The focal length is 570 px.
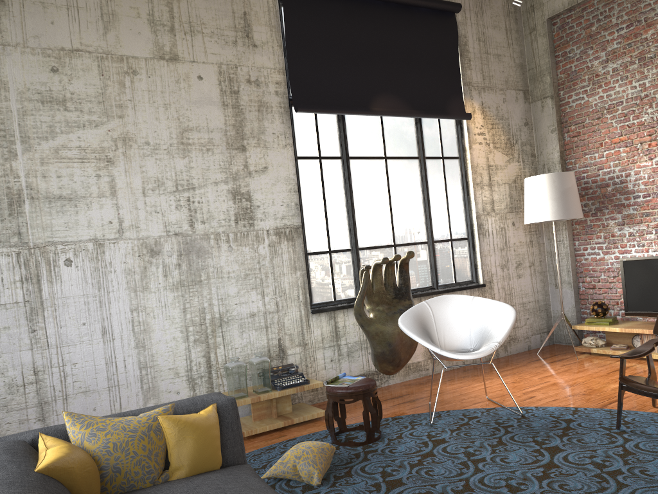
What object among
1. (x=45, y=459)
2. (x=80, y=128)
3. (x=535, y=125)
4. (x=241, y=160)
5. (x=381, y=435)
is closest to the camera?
(x=45, y=459)

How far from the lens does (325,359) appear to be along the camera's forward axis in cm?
606

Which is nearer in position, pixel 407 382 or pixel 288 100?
pixel 288 100

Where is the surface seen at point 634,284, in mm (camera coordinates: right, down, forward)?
(3529, 222, 6579)

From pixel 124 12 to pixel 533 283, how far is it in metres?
5.86

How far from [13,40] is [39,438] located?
3715mm

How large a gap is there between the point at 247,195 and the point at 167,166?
0.83m

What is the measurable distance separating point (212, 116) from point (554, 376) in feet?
14.6

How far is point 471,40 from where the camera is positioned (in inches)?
289

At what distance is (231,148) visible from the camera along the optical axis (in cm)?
562

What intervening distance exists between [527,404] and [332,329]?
2.09 metres

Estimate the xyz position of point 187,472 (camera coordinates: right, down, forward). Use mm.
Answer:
(-643, 939, 2586)

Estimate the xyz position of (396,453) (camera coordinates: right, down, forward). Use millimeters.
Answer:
(505, 1396, 4240)

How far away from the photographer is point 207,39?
5554 millimetres

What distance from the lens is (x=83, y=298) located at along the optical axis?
4.89 metres

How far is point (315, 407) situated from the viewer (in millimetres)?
5494

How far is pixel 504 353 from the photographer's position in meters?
7.39

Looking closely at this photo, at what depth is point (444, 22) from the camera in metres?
7.05

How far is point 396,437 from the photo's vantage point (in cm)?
459

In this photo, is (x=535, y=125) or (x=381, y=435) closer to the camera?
(x=381, y=435)

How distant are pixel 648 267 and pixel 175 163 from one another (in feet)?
17.3

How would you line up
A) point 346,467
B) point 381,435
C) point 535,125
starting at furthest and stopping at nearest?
point 535,125 > point 381,435 > point 346,467

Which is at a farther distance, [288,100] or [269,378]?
[288,100]
